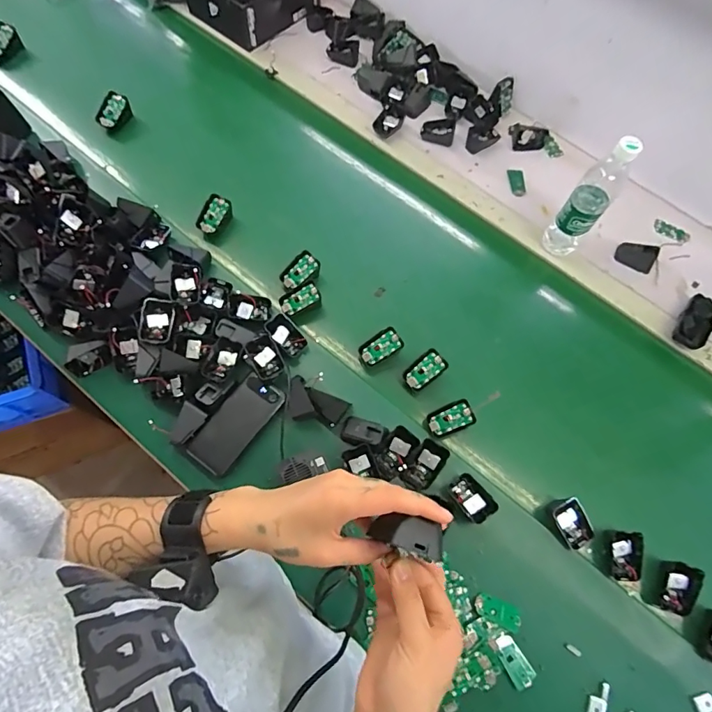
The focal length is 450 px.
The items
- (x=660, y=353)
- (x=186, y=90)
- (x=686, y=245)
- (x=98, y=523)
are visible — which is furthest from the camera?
(x=186, y=90)

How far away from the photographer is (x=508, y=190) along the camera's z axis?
905mm

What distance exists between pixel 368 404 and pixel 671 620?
526mm

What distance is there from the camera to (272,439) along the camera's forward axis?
26.64 inches

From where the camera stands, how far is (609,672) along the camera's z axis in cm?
59.7

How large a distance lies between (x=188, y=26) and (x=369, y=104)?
1.587 feet

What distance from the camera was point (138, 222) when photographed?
790 millimetres

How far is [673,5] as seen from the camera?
2.553 feet

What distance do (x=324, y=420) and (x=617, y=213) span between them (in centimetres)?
71.1

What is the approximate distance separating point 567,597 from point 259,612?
18.58 inches

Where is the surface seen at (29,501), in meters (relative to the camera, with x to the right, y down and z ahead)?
(-0.243, 0.108, 0.334)

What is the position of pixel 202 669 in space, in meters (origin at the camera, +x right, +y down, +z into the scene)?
(-0.096, 0.196, 0.276)

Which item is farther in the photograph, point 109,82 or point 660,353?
point 109,82

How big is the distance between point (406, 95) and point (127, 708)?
1069 mm

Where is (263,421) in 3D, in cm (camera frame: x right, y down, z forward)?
(-13.9, 10.0, 68.1)

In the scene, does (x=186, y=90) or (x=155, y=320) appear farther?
(x=186, y=90)

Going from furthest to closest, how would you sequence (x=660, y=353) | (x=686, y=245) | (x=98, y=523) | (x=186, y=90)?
1. (x=186, y=90)
2. (x=686, y=245)
3. (x=660, y=353)
4. (x=98, y=523)

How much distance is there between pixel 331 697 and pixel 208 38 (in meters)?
1.253

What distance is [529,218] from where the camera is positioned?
874 millimetres

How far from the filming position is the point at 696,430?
2.528 feet

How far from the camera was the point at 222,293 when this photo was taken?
0.758 meters

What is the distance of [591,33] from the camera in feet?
2.762

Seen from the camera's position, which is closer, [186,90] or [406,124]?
[406,124]
